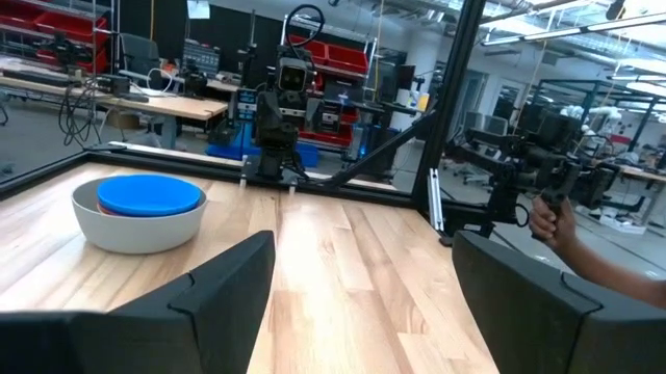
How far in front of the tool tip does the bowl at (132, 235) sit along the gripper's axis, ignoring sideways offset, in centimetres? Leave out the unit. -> 25.7
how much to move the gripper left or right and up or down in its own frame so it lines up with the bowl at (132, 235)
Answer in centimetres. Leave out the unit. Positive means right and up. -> -25.2, -13.0
